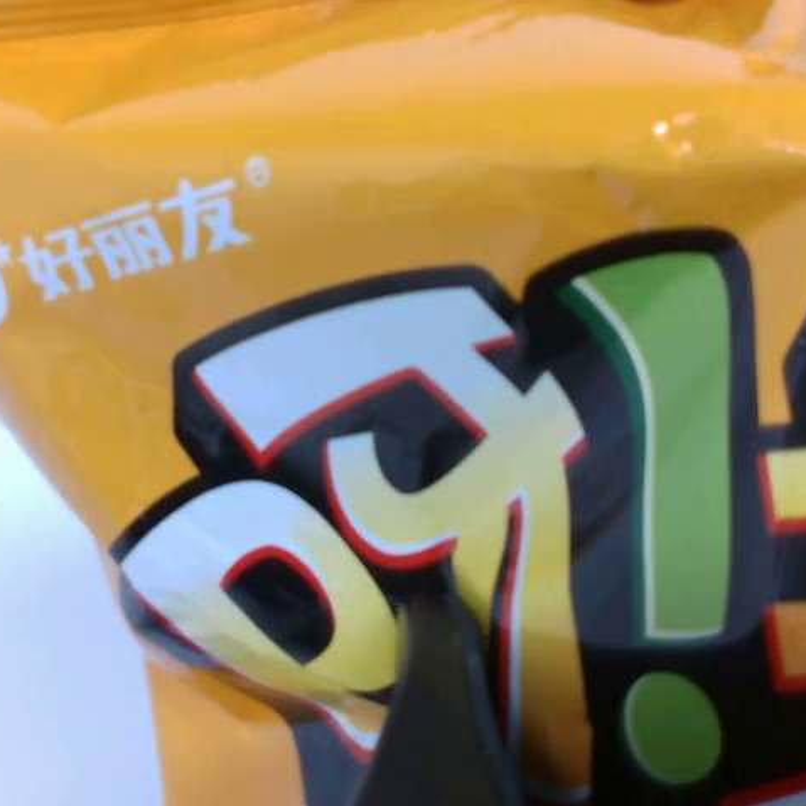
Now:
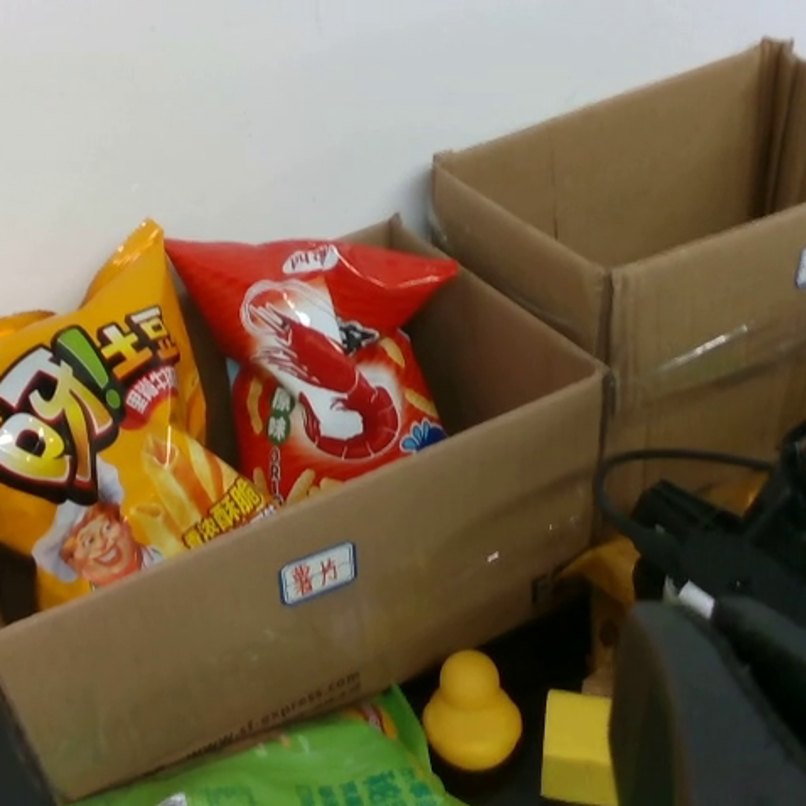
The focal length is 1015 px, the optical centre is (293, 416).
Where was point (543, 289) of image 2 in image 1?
out of view
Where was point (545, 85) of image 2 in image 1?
out of view
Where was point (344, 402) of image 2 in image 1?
out of view
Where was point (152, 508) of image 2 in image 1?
out of view
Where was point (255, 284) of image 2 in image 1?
out of view
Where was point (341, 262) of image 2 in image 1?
out of view
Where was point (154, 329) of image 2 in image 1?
out of view
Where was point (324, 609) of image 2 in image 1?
out of view
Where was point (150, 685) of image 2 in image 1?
out of view
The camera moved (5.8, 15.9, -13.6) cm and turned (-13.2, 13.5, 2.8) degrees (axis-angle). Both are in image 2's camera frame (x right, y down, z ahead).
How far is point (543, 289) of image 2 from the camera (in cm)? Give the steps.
In image 1: out of view, so can't triangulate
Depth by eye: about 55.5 cm
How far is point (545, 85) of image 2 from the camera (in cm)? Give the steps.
In image 1: out of view, so can't triangulate
Depth by eye: about 67.0 cm
